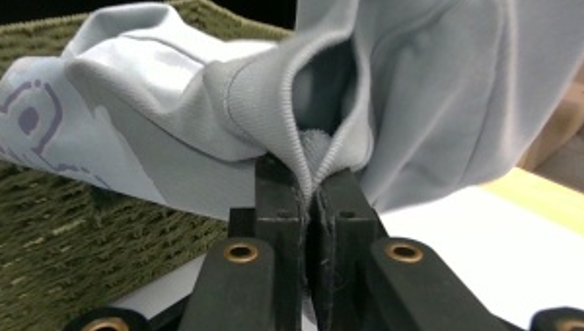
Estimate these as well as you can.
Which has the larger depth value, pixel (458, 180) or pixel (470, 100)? pixel (458, 180)
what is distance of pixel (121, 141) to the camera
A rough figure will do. 123 millimetres
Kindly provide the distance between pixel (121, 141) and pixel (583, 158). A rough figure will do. 1776 millimetres
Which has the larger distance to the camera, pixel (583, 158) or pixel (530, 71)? pixel (583, 158)
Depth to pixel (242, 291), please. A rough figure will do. 59 millimetres
